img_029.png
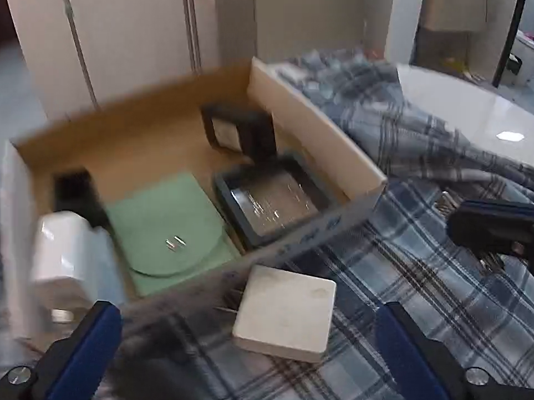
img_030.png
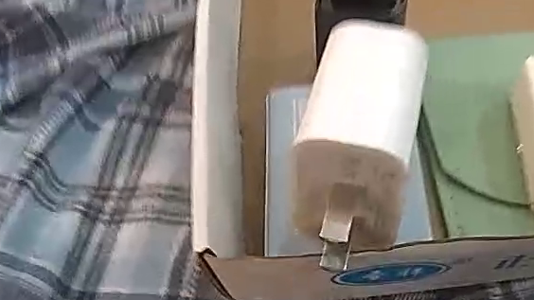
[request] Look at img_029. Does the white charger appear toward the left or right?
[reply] left
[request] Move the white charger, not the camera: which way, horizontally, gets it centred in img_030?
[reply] left
